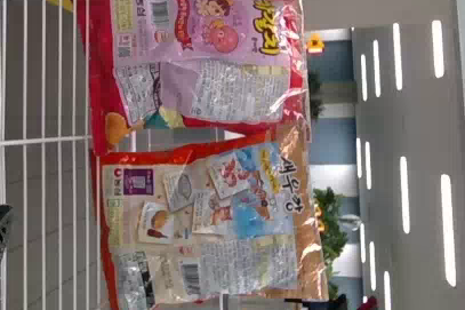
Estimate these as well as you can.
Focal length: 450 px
(1) check: width of the snack bag located at [177, 243] < 29 centimetres? (yes/no)
Solution: Yes
(2) How long would the snack bag located at [177, 243] be if I held it up to a ruler? [cm] Leave out the unit.
Solution: 19.8
(3) What's the distance from my viewpoint to the snack bag located at [177, 243]? [cm] Leave out the unit.
Solution: 40.8
